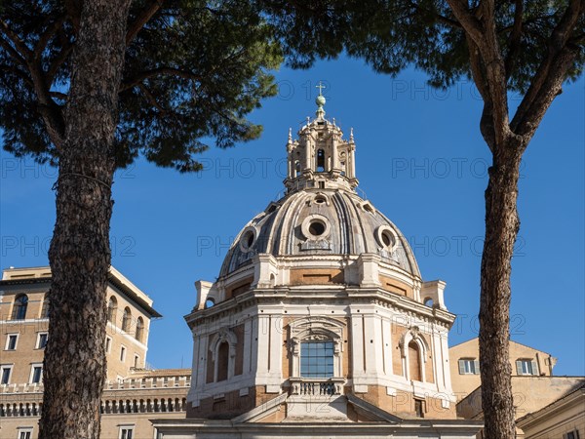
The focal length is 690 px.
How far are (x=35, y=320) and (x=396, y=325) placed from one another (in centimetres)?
2261

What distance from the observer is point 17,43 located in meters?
10.6

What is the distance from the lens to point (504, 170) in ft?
30.2

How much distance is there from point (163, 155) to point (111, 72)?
17.9 ft

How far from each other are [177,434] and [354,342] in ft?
24.8

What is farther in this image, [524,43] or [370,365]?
[370,365]

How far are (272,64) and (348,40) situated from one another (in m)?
2.22

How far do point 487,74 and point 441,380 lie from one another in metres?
21.6

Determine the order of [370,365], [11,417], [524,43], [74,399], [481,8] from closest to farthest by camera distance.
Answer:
[74,399] → [481,8] → [524,43] → [370,365] → [11,417]

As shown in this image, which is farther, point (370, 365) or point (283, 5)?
point (370, 365)

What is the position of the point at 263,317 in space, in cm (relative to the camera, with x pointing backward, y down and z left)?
(-2798, 396, 116)

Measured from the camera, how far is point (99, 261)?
695 cm

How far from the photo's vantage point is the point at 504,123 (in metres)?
9.24

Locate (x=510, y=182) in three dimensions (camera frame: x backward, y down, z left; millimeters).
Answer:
(-9242, -489, -2912)

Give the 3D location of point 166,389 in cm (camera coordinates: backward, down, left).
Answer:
(-3600, 886, 657)

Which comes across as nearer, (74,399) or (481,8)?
(74,399)

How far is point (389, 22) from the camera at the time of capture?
11711 millimetres

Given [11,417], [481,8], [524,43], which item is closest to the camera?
[481,8]

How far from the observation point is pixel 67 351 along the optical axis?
21.3ft

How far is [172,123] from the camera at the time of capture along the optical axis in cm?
1316

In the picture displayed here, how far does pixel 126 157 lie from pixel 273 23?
376 cm

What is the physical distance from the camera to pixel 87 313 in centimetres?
671

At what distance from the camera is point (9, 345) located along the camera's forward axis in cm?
4009
